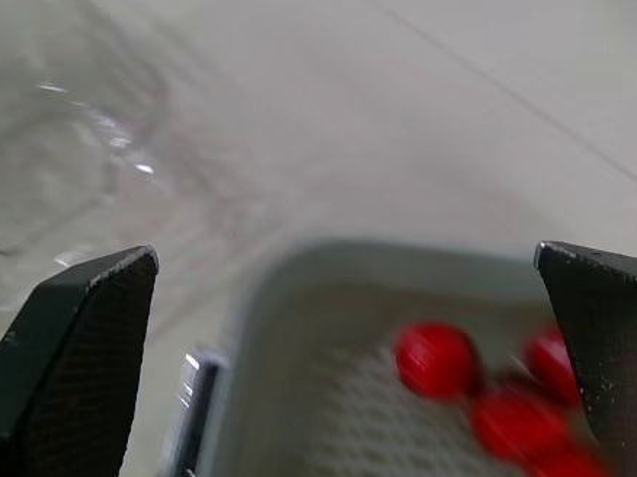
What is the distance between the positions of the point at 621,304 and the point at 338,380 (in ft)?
0.547

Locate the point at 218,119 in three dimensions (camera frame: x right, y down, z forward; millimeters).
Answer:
(-58, -69, 327)

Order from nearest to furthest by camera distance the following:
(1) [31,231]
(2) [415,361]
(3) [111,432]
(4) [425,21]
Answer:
(3) [111,432] → (2) [415,361] → (1) [31,231] → (4) [425,21]

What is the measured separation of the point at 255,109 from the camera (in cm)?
33.2

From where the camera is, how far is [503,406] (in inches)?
8.28

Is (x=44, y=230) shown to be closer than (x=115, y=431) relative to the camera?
No

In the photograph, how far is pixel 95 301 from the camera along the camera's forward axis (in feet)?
0.240

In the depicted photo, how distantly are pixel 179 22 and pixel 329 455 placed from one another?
29.1 centimetres

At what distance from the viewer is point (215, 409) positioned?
16.4 centimetres

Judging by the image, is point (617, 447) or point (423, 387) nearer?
point (617, 447)

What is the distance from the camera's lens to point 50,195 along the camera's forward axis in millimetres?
302

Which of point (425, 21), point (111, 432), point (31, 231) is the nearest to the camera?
point (111, 432)

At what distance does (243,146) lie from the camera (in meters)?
0.317

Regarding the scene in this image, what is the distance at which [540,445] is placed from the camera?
201 millimetres

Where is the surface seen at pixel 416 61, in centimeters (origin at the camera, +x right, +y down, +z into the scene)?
(6.1, -11.1, 35.6)

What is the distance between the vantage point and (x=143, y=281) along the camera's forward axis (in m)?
0.094

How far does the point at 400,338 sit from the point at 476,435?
0.146 ft

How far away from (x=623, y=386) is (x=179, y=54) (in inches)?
13.21

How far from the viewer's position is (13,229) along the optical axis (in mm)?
291

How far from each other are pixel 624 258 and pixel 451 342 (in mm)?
131

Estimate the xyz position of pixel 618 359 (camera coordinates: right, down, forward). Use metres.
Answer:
(0.041, 0.017, 0.080)
